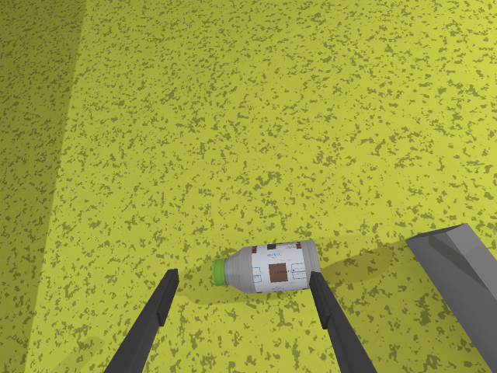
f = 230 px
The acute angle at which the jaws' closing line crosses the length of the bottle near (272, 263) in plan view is 6 degrees.
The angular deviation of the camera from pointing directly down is 21 degrees.
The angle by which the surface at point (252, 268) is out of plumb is 88 degrees.
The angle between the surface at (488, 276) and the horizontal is 0 degrees.
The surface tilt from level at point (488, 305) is 90 degrees.
